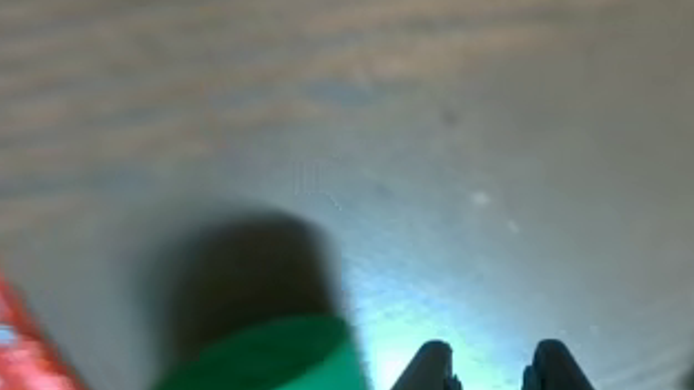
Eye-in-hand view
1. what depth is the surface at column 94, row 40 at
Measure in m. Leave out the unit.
0.259
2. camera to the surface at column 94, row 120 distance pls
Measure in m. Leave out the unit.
0.263
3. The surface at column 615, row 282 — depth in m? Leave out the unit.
0.293
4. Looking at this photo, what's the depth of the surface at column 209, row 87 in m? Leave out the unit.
0.265
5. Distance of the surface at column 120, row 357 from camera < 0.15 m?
No
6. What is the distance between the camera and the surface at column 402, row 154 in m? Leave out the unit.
0.276
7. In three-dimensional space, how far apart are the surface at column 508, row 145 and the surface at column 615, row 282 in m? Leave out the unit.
0.076
